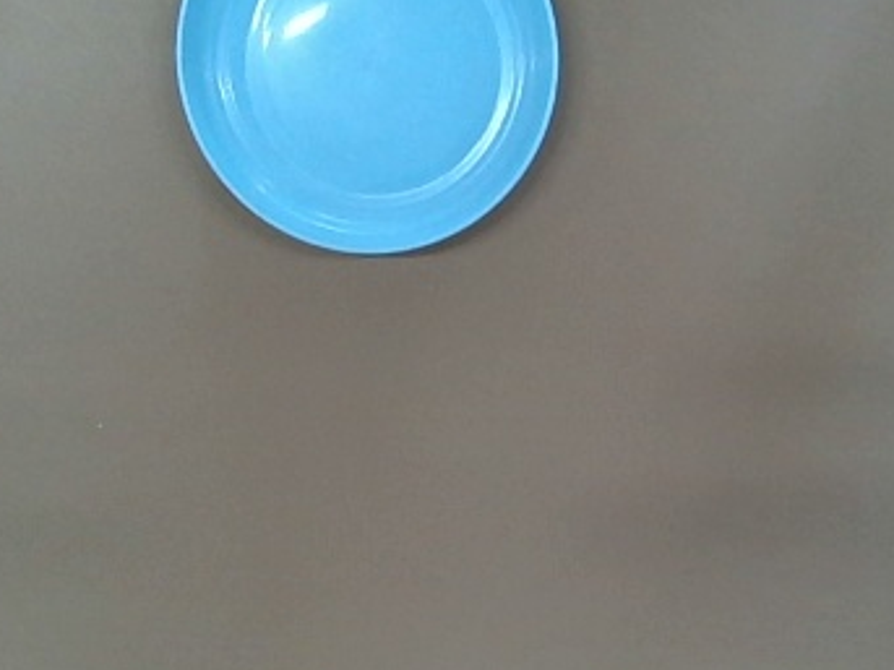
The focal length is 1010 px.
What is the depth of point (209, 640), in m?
0.628
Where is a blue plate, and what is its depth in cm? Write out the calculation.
Pixel: (366, 29)
Endpoints: (178, 54), (556, 54)
Span in pixels = 556 - 178 = 378 px
Physical span ~ 19.9 cm
Depth = focal length * physical span / span in pixels = 1010 * 19.9 / 378 = 53.2 cm
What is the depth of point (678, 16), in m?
0.540
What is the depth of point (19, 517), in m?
0.611
